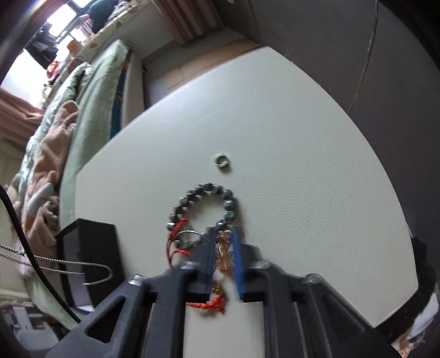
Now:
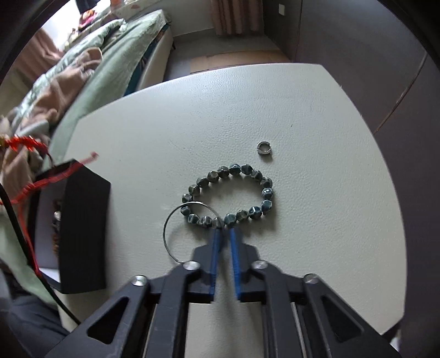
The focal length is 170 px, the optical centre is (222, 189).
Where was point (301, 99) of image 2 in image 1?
[250, 96]
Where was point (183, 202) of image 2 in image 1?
[168, 231]
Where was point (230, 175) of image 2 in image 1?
[197, 196]
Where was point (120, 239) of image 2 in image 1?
[133, 268]
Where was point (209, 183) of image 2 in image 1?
[184, 208]
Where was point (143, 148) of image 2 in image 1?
[130, 190]
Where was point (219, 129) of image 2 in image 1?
[181, 155]
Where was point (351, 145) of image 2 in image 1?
[311, 124]
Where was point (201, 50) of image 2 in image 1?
[171, 63]
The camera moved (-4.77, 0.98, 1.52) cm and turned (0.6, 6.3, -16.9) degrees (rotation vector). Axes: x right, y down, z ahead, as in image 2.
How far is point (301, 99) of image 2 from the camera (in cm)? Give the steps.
Match in image 1: (250, 96)
Lens distortion: too large to triangulate
Depth ≈ 15.9 cm
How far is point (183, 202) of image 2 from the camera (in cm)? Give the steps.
Match in image 1: (168, 231)
Lens distortion: small
Corrected for the turn = (168, 231) rotated by (-0.6, -6.3, 16.9) degrees = (136, 214)
Shift in x = 136 − 183 = -47 px
Pixels from centre = 136 − 222 = -86 px
Depth = (focal length × move right − pixels from centre × move ahead) / shift = (170 × (-4.77) − (-86) × 1.52) / (-47) = (-810.9 − (-130.72)) / (-47) = -680.18 / (-47) = 14.5 cm
